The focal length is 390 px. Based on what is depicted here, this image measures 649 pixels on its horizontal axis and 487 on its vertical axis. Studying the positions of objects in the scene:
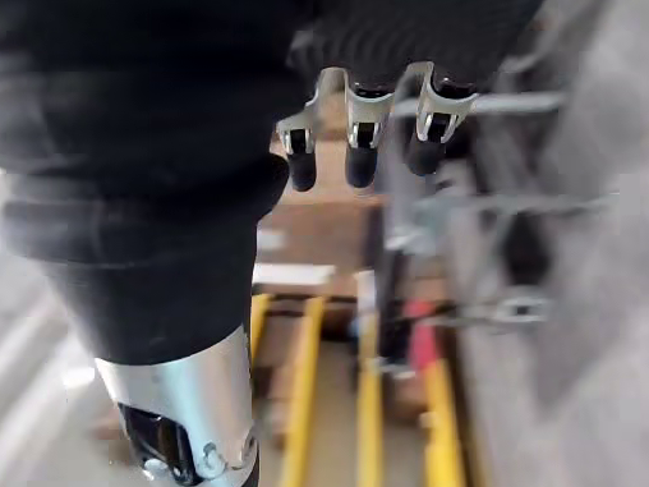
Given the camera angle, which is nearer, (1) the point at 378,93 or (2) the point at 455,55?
(2) the point at 455,55

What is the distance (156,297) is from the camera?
2.52 inches

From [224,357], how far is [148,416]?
2.6 cm

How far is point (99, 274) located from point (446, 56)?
0.231 feet

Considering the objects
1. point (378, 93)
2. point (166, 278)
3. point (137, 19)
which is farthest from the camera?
point (378, 93)

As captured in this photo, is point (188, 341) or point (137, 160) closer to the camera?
point (137, 160)

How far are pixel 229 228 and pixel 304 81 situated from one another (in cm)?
2.6

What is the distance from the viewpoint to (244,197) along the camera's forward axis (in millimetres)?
62

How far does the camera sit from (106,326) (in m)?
0.07

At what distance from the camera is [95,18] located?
1.60 inches

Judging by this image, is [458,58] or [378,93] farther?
[378,93]

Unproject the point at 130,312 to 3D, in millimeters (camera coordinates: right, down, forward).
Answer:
(-33, 12, 65)

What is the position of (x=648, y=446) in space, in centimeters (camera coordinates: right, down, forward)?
(70.7, 44.5, 85.1)

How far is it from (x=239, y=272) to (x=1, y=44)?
0.147 ft

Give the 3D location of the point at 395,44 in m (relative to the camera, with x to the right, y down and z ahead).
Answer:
(0.012, -0.033, 0.068)

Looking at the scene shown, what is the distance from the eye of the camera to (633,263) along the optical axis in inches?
35.89

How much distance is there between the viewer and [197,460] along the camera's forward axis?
0.358ft

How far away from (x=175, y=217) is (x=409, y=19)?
47mm

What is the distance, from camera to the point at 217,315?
72 millimetres

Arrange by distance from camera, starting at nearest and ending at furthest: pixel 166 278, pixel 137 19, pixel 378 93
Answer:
pixel 137 19 < pixel 166 278 < pixel 378 93

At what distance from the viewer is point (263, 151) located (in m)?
0.06

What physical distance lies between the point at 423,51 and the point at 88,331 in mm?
78

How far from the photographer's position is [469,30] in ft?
0.22
